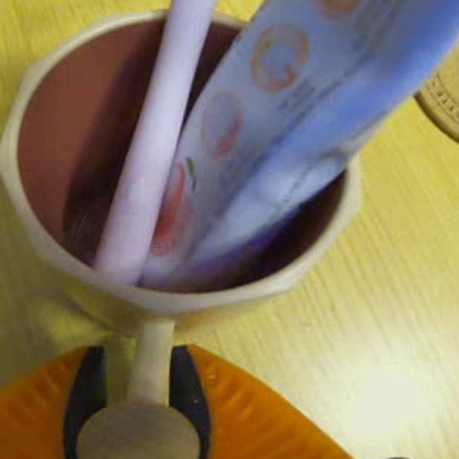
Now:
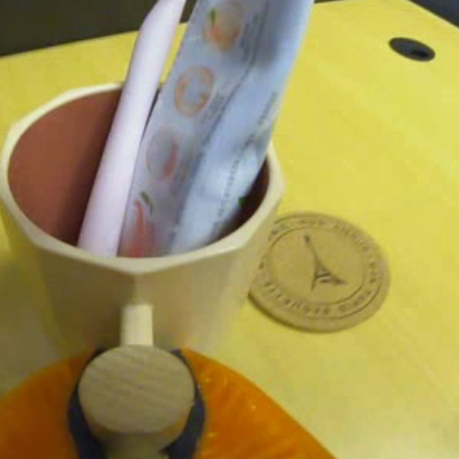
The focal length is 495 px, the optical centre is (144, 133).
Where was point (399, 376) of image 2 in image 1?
out of view
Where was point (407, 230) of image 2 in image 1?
out of view
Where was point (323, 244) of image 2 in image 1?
out of view
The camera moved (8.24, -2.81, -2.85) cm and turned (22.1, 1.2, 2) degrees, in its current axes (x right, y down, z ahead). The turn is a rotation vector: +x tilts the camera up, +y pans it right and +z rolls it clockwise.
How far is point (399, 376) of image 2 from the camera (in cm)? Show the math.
In image 1: out of view, so can't triangulate
Depth ~ 19.9 cm
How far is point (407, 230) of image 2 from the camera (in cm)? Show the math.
In image 1: out of view, so can't triangulate
Depth ~ 28.3 cm
